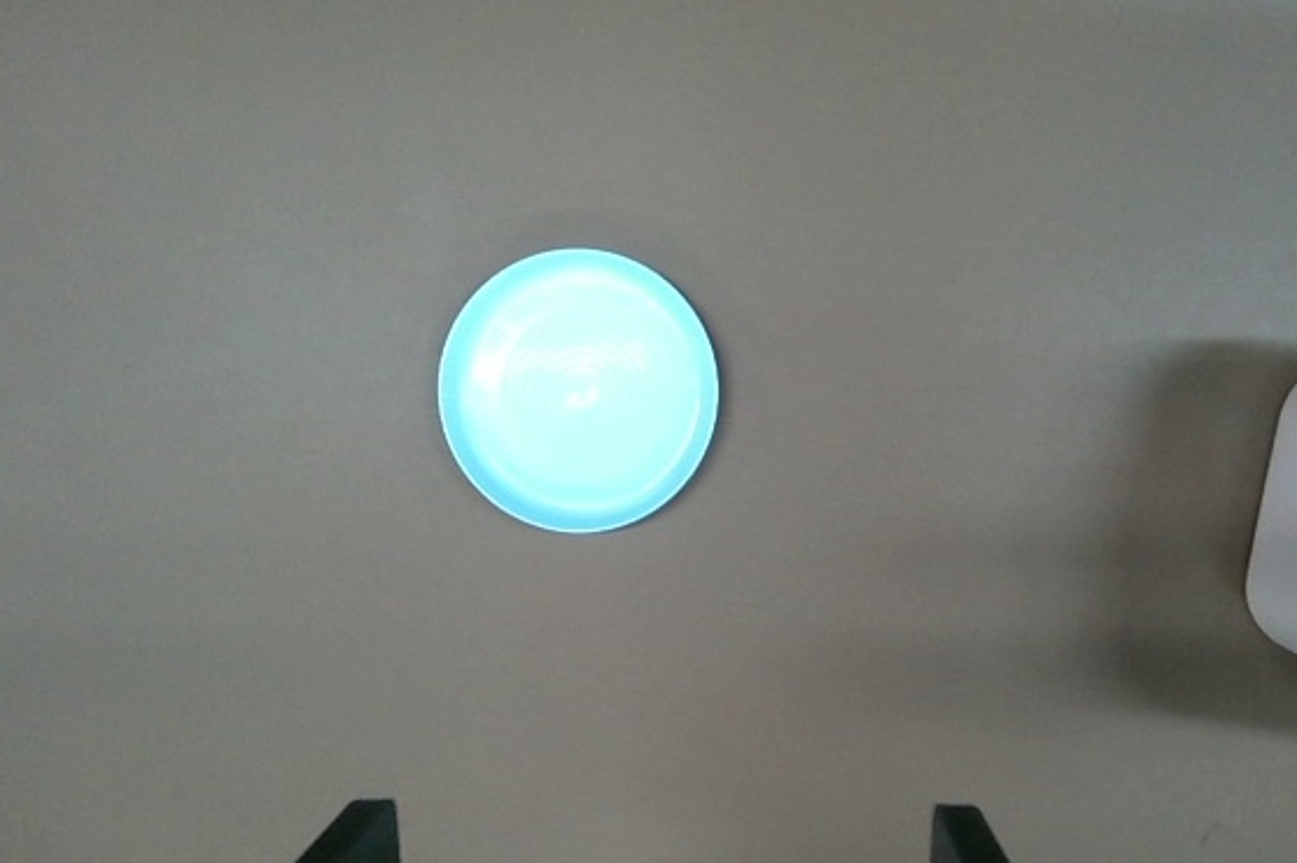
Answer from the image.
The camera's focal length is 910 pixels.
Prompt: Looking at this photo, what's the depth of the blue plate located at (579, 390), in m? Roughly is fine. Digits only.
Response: 0.61

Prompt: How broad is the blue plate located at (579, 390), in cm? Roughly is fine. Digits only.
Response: 19

